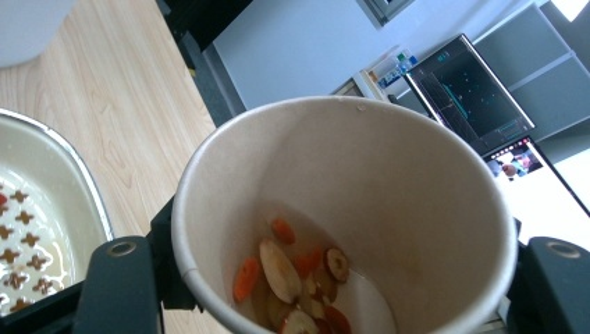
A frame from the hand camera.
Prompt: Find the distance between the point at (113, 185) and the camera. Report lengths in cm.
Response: 31.6cm

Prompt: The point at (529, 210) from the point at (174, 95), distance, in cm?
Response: 162.2cm

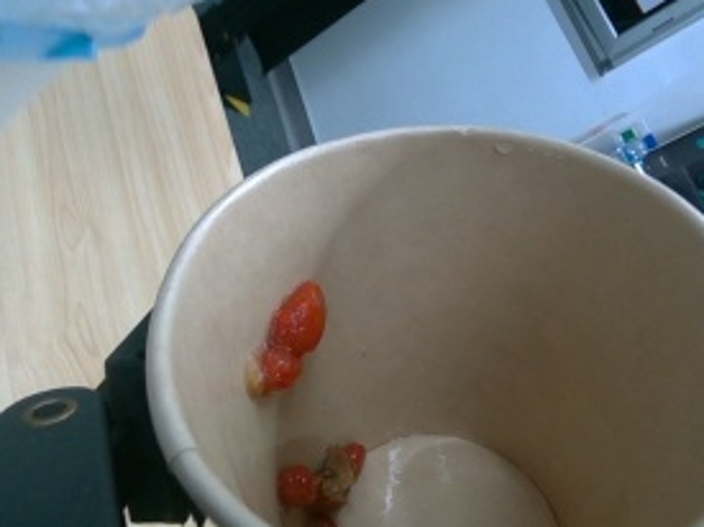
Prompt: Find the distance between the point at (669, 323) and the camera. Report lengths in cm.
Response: 8.5cm

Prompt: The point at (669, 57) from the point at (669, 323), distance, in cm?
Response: 139.6cm

